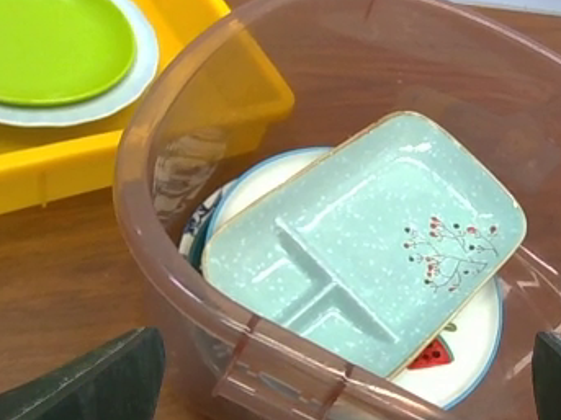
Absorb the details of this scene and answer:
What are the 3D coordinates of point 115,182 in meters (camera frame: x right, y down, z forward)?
(-0.068, -0.011, 0.283)

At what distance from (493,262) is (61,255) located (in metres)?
0.28

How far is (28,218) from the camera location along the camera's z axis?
44.2 centimetres

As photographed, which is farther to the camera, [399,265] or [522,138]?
[522,138]

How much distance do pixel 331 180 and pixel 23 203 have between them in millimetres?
196

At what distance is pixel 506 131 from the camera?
19.76 inches

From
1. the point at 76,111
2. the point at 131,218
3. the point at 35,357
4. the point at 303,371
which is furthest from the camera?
the point at 76,111

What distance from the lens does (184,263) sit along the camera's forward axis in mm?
265

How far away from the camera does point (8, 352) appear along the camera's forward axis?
1.262 feet

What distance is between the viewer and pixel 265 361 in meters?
0.25

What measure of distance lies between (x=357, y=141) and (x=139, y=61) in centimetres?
17.8

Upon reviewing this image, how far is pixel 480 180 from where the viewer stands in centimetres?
45.3

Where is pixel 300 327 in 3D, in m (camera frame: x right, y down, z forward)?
(0.012, 0.070, 0.379)

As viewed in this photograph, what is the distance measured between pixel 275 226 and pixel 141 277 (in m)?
0.10

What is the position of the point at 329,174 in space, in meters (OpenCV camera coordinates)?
(0.034, -0.024, 0.431)

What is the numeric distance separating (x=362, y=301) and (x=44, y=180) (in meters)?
0.21

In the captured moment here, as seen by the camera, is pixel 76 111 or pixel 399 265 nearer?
pixel 399 265

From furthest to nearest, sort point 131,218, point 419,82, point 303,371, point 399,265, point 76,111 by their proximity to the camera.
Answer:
point 419,82 > point 76,111 > point 399,265 > point 131,218 > point 303,371

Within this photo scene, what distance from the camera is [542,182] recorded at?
513mm

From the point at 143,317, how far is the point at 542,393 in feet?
1.06

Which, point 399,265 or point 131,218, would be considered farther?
point 399,265

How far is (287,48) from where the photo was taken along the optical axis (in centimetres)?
42.1

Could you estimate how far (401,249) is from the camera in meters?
0.43
